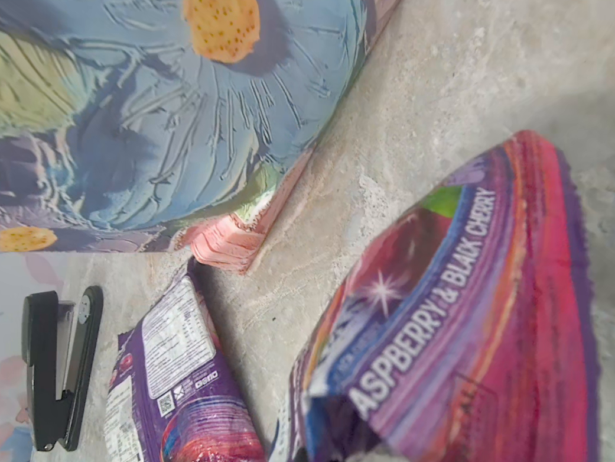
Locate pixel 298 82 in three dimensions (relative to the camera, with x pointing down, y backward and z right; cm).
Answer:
(-6.6, -19.1, -0.4)

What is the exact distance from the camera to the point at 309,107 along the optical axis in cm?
20.6

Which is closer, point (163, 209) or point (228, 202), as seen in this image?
point (163, 209)

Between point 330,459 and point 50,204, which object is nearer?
point 330,459

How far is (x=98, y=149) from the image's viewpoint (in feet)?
0.480

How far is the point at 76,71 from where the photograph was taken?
0.420 ft

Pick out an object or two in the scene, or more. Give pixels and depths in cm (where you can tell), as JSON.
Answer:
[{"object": "purple packet", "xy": [177, 410], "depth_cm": 26.1}, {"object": "pink packet", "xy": [471, 348]}]

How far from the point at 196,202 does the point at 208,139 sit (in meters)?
0.035

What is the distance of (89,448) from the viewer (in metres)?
0.395

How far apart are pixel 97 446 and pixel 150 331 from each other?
17.7 centimetres

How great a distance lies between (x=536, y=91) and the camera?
17.7 cm

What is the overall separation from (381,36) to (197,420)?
0.816 feet

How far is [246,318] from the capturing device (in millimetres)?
277

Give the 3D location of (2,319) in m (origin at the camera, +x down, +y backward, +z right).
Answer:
(0.107, -0.524, -0.393)

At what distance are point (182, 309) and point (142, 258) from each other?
0.128 m

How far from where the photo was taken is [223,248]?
9.61 inches

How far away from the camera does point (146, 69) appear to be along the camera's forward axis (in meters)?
0.141
